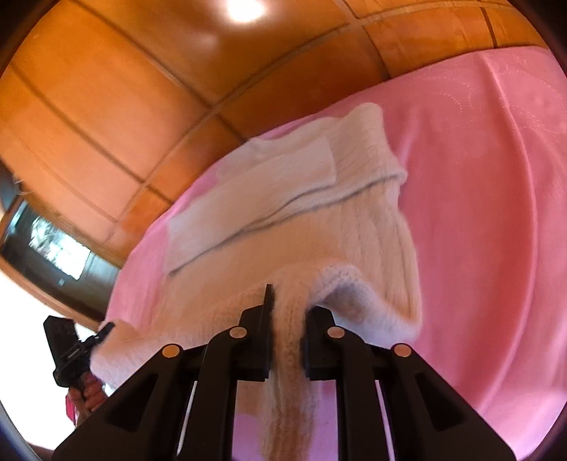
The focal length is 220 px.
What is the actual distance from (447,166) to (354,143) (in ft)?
0.389

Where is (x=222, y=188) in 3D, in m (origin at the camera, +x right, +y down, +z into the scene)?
(-0.110, -0.095, 0.395)

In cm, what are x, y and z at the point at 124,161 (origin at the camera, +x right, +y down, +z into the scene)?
(-51.4, -25.5, 54.9)

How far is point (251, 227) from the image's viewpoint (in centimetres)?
29.9

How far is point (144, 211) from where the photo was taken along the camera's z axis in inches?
29.21

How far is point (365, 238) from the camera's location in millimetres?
189

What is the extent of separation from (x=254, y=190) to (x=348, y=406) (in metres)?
0.308

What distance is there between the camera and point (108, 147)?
49.5cm

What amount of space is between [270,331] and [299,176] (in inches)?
8.84

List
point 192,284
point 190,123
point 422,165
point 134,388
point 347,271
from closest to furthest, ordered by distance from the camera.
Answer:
1. point 134,388
2. point 347,271
3. point 422,165
4. point 192,284
5. point 190,123

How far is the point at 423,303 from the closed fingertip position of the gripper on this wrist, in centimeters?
11.1

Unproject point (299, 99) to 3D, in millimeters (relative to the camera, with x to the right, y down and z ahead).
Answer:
(42, -327, 439)

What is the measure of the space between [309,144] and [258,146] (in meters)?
0.147

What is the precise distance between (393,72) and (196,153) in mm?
565

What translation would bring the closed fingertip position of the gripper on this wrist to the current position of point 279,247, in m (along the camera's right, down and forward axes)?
(-0.004, -0.027, 0.125)

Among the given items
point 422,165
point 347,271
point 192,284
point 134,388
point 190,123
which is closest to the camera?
point 134,388

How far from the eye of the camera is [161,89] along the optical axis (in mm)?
390

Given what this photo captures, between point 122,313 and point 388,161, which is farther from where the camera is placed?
point 122,313

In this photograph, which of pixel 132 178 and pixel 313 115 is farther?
pixel 132 178

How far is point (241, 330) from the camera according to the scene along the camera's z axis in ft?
0.262

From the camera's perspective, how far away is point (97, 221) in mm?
780

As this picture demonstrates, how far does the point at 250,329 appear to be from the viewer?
8.4cm

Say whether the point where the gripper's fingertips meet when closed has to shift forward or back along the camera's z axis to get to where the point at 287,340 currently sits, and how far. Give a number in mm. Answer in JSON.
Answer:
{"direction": "back", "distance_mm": 39}

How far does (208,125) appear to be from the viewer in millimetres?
495

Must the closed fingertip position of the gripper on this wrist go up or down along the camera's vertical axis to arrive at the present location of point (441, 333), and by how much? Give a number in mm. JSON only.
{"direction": "down", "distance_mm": 32}

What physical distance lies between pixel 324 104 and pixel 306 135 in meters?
0.194
